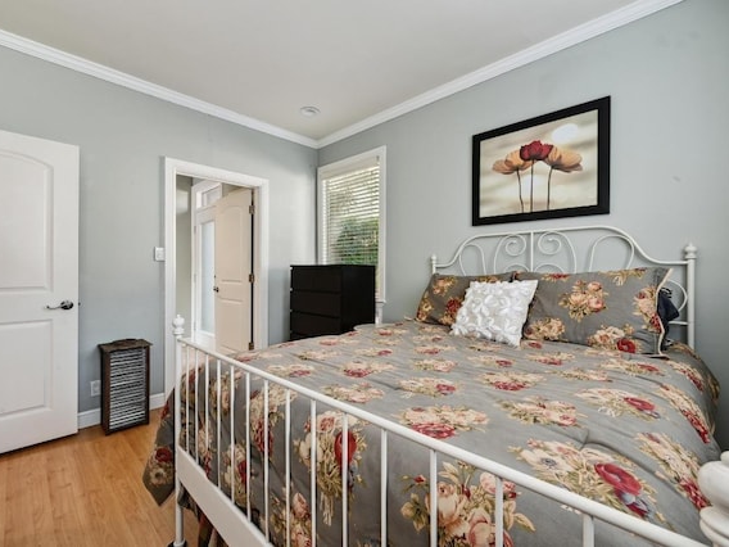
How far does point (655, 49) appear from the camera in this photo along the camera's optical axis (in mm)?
2018

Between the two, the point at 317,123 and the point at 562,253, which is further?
the point at 317,123

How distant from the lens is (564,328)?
1.85 meters

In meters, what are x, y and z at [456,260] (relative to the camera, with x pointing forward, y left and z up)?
(2.82, -0.70, 0.10)

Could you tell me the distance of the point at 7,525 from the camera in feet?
4.97

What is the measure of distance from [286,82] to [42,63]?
1.58m

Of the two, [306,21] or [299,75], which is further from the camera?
[299,75]

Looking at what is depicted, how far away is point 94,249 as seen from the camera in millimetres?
2527

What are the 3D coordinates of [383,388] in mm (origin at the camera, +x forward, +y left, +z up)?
(1155, -57, -361)

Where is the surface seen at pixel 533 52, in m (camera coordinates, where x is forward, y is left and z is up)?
(2.42, -1.09, 1.44)

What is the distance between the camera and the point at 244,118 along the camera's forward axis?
336 centimetres

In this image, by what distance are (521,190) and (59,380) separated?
326 cm

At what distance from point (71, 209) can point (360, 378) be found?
2.30 metres

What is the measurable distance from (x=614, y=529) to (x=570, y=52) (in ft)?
8.62

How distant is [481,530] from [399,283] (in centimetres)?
262

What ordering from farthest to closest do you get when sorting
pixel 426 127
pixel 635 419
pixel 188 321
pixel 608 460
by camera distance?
pixel 188 321 > pixel 426 127 > pixel 635 419 > pixel 608 460

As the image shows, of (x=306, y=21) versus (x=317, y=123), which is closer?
(x=306, y=21)

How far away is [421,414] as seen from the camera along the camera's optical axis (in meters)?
0.94

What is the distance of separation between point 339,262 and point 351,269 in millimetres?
826

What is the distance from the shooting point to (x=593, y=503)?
46cm

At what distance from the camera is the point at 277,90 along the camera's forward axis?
9.50 ft

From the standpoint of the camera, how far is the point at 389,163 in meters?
3.31

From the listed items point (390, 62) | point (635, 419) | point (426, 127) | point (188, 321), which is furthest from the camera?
point (188, 321)
